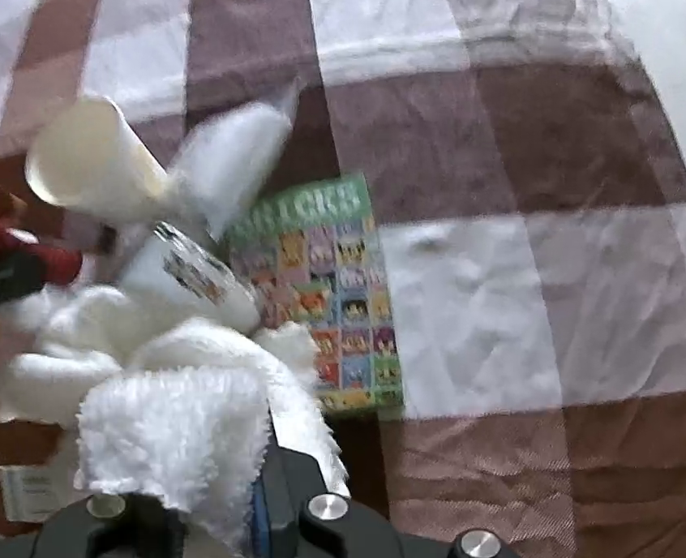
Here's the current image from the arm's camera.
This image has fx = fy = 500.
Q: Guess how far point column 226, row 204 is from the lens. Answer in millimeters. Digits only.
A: 230
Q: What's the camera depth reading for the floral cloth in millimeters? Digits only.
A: not in this picture
